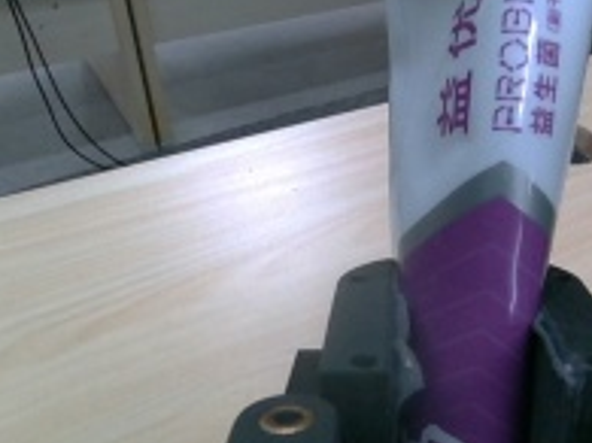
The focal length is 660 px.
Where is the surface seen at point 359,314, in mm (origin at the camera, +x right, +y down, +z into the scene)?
(9, 13, 88)

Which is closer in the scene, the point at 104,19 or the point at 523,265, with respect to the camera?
the point at 523,265

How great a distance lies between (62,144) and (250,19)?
50.5 centimetres

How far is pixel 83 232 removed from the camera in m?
0.339

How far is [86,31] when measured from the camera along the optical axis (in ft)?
4.516

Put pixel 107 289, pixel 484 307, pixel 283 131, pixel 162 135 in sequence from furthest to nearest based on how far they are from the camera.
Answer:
pixel 162 135 > pixel 283 131 > pixel 107 289 > pixel 484 307

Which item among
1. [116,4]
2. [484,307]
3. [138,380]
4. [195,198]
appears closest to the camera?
[484,307]

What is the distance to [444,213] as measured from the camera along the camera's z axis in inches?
3.57

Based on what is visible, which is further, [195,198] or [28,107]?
[28,107]

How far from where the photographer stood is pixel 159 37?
4.767 ft

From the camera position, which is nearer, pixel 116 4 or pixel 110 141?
pixel 116 4

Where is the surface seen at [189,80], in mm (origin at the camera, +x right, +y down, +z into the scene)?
(-243, -330, 1636)

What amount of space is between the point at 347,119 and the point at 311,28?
4.607ft

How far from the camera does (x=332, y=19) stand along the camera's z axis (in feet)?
5.877

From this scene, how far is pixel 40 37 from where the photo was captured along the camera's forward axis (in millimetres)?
1345

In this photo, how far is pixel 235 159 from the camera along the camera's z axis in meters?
0.383

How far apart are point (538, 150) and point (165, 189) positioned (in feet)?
0.961

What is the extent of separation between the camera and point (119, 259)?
1.057ft

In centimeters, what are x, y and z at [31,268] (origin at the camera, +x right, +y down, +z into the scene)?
(-11.9, 2.2, 32.0)

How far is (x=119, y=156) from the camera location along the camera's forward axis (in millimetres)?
1579

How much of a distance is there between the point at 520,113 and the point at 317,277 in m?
0.224

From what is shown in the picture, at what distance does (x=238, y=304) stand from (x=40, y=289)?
0.088 metres

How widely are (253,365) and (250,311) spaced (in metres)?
0.030
